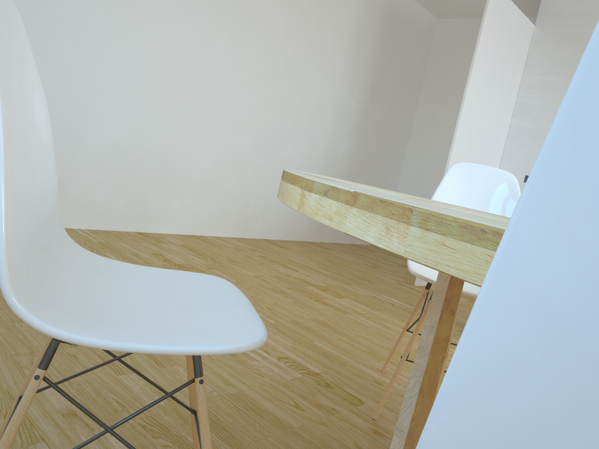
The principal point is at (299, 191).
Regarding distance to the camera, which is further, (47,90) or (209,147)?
(209,147)

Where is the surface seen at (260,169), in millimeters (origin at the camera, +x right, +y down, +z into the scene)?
(-338, -189, 4436)

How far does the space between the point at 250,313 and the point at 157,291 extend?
0.63 ft

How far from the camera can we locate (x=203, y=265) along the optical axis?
3.18m

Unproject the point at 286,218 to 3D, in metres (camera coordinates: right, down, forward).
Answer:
(-0.12, 0.25, 4.80)

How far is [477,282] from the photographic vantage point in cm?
59

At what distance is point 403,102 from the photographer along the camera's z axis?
5.81 metres

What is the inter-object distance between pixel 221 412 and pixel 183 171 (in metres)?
2.60

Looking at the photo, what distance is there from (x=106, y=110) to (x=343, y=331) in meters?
2.08

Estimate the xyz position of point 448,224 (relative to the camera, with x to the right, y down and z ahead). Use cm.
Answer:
(18, 4, 63)

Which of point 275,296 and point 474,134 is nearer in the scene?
point 275,296

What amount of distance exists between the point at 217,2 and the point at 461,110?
6.56ft

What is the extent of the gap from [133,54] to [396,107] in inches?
125

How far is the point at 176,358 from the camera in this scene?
1771 mm

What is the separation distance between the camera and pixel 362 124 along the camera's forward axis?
5342 mm

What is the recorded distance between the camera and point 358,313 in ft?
9.44

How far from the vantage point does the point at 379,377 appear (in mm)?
2021

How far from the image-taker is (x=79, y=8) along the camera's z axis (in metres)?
3.10

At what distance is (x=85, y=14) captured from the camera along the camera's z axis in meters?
3.13

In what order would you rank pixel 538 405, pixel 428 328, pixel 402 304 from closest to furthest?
pixel 538 405, pixel 428 328, pixel 402 304

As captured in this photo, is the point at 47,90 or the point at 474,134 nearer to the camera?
the point at 47,90

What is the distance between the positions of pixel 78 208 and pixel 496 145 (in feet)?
11.3

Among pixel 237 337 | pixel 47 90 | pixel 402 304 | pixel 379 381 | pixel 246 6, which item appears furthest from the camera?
pixel 246 6
